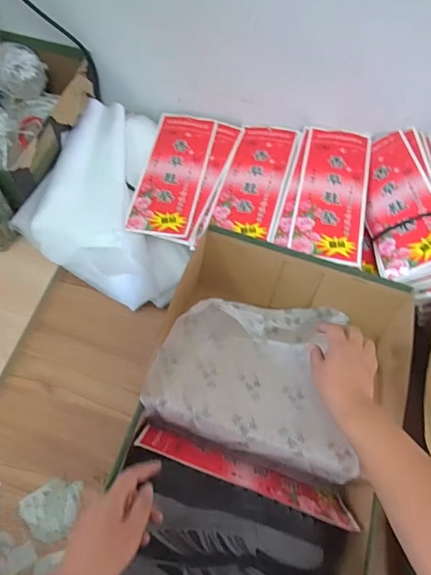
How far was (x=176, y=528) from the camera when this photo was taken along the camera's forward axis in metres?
0.515

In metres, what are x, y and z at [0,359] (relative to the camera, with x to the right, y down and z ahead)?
(-0.350, 0.118, 0.679)

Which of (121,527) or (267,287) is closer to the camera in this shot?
(121,527)

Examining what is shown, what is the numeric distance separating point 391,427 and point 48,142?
0.713m

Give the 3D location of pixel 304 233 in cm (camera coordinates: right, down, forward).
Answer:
(15.1, -9.1, 70.2)

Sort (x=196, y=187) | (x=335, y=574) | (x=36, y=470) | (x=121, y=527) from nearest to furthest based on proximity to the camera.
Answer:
(x=121, y=527) → (x=335, y=574) → (x=36, y=470) → (x=196, y=187)

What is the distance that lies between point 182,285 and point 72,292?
0.723 ft

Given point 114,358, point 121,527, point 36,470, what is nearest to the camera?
point 121,527

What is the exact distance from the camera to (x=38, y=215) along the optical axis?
2.379ft

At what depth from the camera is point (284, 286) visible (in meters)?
0.685

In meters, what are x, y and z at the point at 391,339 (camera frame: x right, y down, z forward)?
(0.280, 0.083, 0.663)

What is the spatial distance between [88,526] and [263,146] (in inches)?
27.49

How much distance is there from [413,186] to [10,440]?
762 mm

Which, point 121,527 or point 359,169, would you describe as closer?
point 121,527

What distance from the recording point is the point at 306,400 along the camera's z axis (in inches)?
23.12

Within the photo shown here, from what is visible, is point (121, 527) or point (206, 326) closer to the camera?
point (121, 527)

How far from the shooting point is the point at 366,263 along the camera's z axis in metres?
0.722

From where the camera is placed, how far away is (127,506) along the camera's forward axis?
429mm

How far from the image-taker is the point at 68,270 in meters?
0.729

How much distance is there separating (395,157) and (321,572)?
0.662 metres

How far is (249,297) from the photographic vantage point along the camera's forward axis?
2.334ft

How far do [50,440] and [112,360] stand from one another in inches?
5.95

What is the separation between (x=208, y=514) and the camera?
1.708 feet
